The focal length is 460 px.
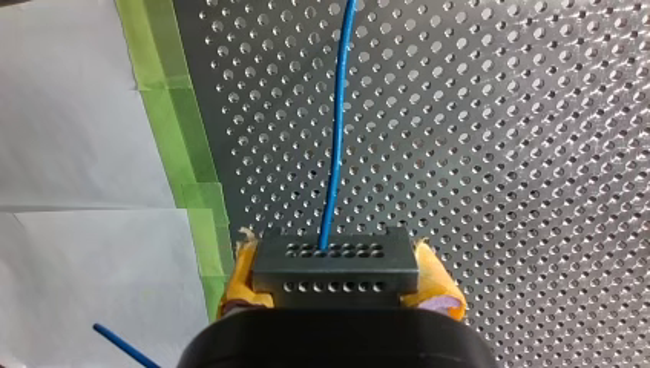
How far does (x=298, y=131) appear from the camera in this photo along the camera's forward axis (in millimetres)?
421

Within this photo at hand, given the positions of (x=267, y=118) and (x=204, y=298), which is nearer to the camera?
(x=267, y=118)

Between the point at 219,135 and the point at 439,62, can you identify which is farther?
the point at 219,135

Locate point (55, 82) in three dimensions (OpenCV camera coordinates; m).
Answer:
(-0.250, -0.106, 0.428)

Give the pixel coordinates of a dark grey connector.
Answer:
(334,266)

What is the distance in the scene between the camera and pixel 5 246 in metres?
0.519

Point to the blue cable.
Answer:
[338, 115]

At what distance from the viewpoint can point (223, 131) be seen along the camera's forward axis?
0.429 meters

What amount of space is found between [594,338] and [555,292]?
0.073 m

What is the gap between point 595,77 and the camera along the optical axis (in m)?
0.379

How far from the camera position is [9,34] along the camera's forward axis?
0.414 meters

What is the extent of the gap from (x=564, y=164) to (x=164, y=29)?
0.368 metres

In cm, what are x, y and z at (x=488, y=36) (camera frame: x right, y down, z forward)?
(13.0, -13.0, 37.4)

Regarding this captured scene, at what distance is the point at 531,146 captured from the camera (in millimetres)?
406

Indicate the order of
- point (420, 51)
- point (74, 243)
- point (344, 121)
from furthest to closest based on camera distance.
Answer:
point (74, 243) → point (344, 121) → point (420, 51)

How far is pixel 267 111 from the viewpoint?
41.7 cm

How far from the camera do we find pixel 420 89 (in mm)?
395

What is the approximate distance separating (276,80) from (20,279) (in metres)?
0.396

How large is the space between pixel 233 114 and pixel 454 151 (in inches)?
8.00
